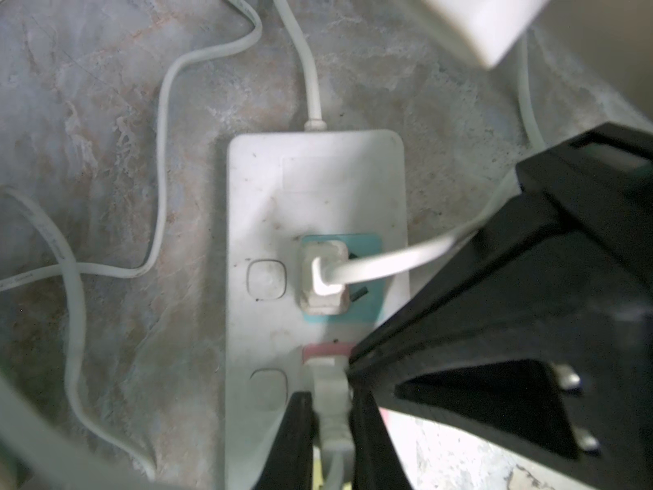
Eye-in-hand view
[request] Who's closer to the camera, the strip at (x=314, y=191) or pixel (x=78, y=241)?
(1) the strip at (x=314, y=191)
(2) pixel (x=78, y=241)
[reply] (1)
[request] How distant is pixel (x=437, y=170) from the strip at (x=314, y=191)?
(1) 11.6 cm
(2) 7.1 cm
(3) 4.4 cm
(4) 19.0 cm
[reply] (2)
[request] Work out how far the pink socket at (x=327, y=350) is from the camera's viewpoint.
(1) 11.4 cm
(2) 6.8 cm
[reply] (1)
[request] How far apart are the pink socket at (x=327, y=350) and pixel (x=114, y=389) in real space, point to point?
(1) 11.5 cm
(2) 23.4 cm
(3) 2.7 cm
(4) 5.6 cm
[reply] (1)
